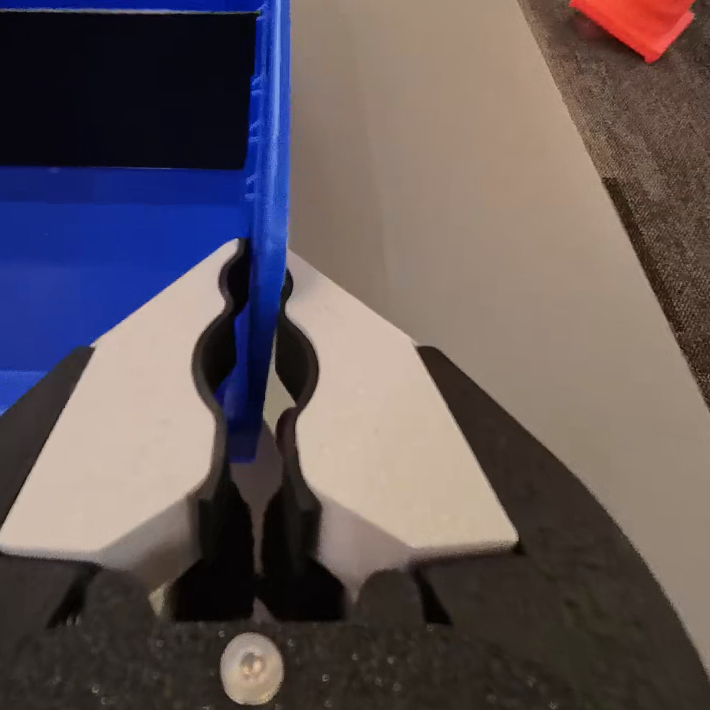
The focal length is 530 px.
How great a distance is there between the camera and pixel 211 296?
0.340 feet

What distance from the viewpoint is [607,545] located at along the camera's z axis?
0.240 ft

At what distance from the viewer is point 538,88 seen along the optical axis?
0.31m

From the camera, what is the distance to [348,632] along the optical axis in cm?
5.6

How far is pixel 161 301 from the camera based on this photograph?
101 millimetres

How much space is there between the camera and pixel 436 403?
3.48 inches

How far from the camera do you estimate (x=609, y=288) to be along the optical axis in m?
0.24

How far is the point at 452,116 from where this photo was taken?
0.29m

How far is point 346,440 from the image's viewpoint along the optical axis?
0.263 ft
